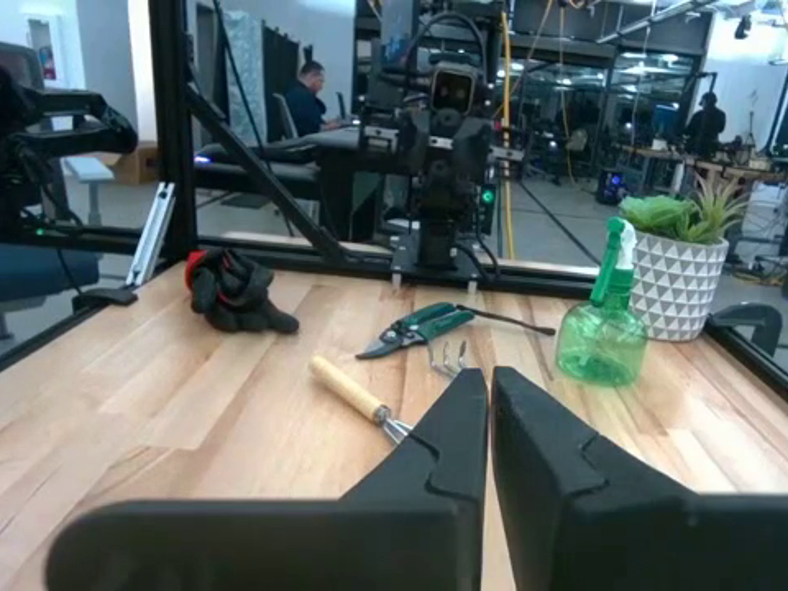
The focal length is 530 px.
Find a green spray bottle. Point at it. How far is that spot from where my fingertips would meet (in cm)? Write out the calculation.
Where the fingertips would meet: at (490, 390), depth ~ 10.9 cm
Green spray bottle: at (601, 343), depth ~ 50.7 cm
Forward = object depth - fingertip depth = 50.7 - 10.9 = 39.8 cm
Right of the fingertips ~ 14.5 cm
Down from the fingertips ~ 2.4 cm
Total distance = sqrt(forward**2 + right**2 + down**2) = sqrt(39.8**2 + 14.5**2 + 2.4**2) = 42.4 cm
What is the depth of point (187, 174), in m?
0.72
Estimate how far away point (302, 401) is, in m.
0.45
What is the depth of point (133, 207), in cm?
394.3
